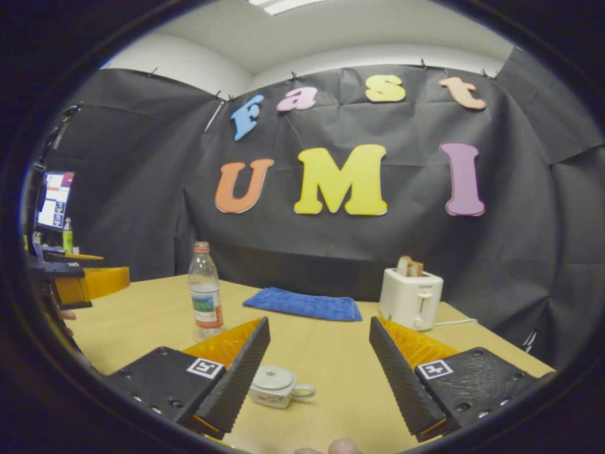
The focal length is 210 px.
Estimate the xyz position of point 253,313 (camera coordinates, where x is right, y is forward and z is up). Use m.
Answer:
(-0.147, 0.537, -0.278)

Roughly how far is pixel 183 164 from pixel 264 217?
32.23 inches

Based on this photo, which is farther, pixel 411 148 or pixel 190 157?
pixel 190 157

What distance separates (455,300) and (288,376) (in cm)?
69.4

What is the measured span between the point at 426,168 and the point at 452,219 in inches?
8.89

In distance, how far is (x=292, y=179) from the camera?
0.896 meters

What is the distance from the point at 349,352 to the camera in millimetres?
338

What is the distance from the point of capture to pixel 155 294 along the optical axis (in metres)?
0.550

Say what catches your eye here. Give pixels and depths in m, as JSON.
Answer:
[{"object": "small white teapot", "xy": [276, 386], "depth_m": 0.158}]

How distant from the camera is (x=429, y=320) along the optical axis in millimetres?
376

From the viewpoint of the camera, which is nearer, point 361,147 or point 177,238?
point 361,147

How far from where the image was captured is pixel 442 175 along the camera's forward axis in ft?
1.916

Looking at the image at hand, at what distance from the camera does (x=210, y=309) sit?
327 millimetres

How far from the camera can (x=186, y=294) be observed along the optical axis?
62.3 cm

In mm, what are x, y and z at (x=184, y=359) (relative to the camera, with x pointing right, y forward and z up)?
(-51, 58, -60)

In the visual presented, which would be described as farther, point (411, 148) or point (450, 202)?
point (411, 148)

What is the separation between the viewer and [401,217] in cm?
65.0

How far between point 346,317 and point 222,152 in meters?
1.238
